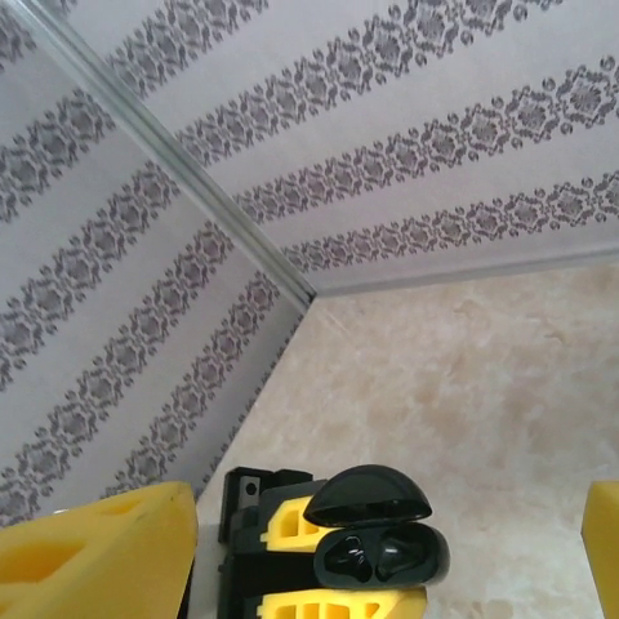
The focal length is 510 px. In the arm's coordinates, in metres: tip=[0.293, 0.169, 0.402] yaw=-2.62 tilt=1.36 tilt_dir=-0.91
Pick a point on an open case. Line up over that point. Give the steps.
Open case: at (377, 557)
Spot straight below the gripper: below the picture
Offset right in the picture ≈ -0.053 m
Offset up in the picture ≈ 0.032 m
Picture right, in the arm's axes = (cos(yaw), sin(yaw)) = (cos(-2.62), sin(-2.62)) = (-0.867, -0.498)
Picture up, in the arm's axes = (-sin(yaw), cos(yaw)) = (0.498, -0.867)
Move = offset right × picture right + offset up × picture up = -0.053 × (-0.867, -0.498) + 0.032 × (0.498, -0.867) = (0.062, -0.001) m
New position = tip + move = (0.293, 0.169) + (0.062, -0.001) = (0.355, 0.168) m
Length of the move = √(0.062² + (-0.001)²) = 0.062 m
Lined up before the move (within 0.02 m)? 0.062 ≥ 0.02, so no
